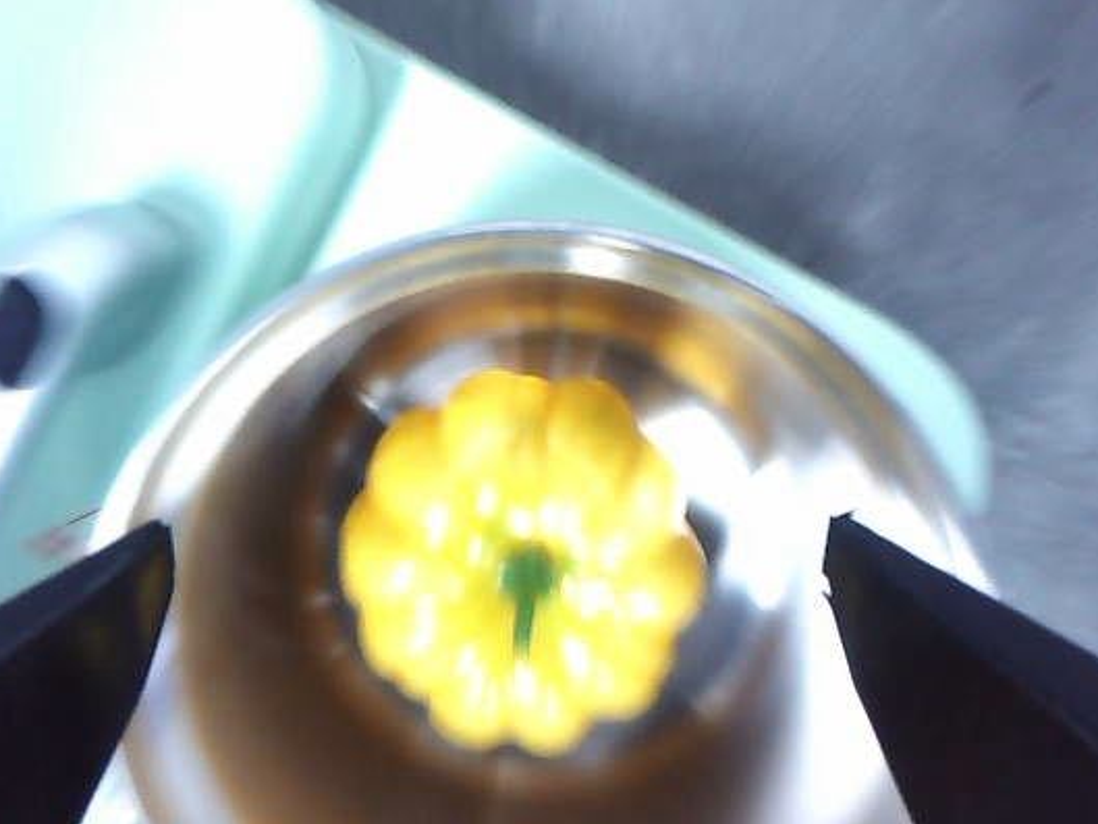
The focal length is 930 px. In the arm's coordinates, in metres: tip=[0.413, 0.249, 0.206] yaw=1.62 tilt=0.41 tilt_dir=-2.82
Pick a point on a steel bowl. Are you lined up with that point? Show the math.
Steel bowl: at (779, 422)
Spot straight below the gripper: (538, 481)
Gap right in the image ~ 0.046 m
Gap up in the image ~ 0.013 m
Image right, in the arm's axes = (cos(yaw), sin(yaw)) = (cos(1.62), sin(1.62)) = (-0.049, 0.999)
Image up, in the arm's axes = (-sin(yaw), cos(yaw)) = (-0.999, -0.049)
Move = gap right * image right + gap up * image up = 0.046 * (-0.049, 0.999) + 0.013 * (-0.999, -0.049) = (-0.015, 0.045) m
Goal = tip + move = (0.413, 0.249) + (-0.015, 0.045) = (0.398, 0.294) m
Distance to move = sqrt((-0.015)**2 + 0.045**2) = 0.047 m
Lined up (within 0.02 m)? 0.047 >= 0.02, so no
